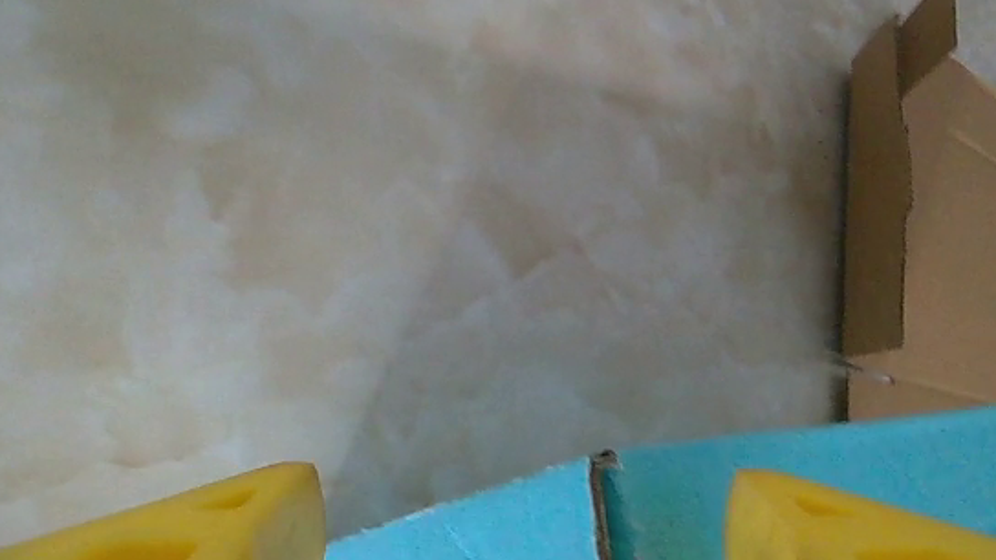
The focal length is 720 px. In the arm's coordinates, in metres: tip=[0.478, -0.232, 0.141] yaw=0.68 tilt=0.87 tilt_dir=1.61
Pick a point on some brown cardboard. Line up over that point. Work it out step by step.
Brown cardboard: at (980, 279)
Spot straight below the gripper: (260, 443)
Error right in the image ~ 0.400 m
Error up in the image ~ 0.080 m
Image right, in the arm's axes = (cos(yaw), sin(yaw)) = (cos(0.68), sin(0.68)) = (0.778, 0.629)
Image up, in the arm's axes = (-sin(yaw), cos(yaw)) = (-0.629, 0.778)
Move = error right * image right + error up * image up = 0.400 * (0.778, 0.629) + 0.080 * (-0.629, 0.778) = (0.261, 0.314) m
New position = tip + move = (0.478, -0.232) + (0.261, 0.314) = (0.739, 0.082) m
Distance to move = sqrt(0.261**2 + 0.314**2) = 0.408 m
Lined up before the move (within 0.02 m)? 0.408 >= 0.02, so no
